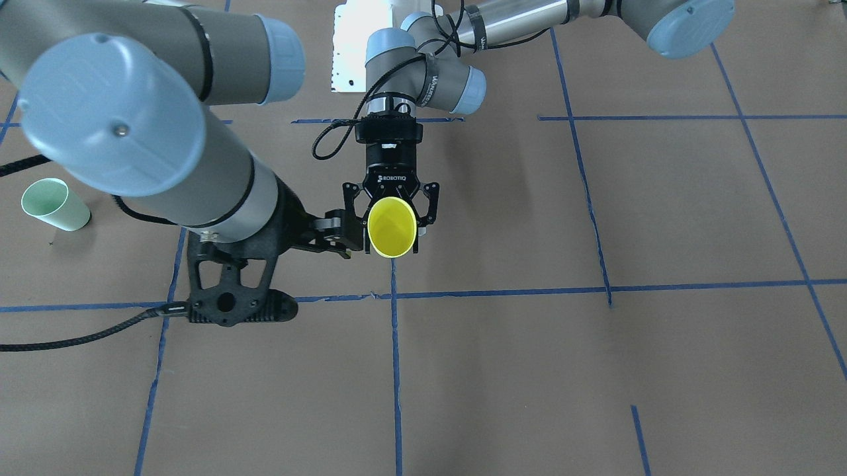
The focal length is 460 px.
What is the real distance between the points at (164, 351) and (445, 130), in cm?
68.4
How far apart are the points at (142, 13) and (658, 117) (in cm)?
102.1
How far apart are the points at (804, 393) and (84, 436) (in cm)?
119.8
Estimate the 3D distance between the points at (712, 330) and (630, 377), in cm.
19.2
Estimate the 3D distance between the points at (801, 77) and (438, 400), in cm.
117.4
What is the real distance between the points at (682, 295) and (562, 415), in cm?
33.0
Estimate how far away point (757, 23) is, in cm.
118.4
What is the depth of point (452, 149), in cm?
97.0
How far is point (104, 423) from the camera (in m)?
0.72
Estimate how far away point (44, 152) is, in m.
0.22
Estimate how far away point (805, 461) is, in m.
0.75
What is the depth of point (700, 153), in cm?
100.4
